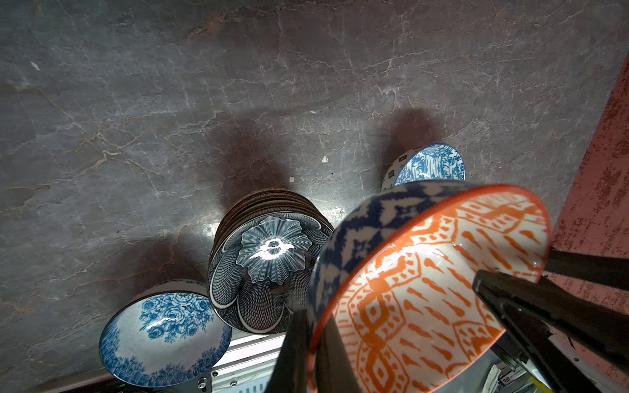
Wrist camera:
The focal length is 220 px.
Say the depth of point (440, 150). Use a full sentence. In camera coordinates, point (440, 150) has a depth of 276 mm.
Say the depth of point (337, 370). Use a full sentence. In camera coordinates, point (337, 370) has a depth of 63 mm.
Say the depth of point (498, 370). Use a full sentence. In camera coordinates, point (498, 370) has a depth of 638 mm.
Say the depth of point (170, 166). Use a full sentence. In camera coordinates, point (170, 166) has a depth of 227 mm.
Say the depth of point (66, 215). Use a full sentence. In camera coordinates, point (66, 215) has a depth of 211 mm.
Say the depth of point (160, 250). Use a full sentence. In camera coordinates, point (160, 250) has a depth of 250 mm.
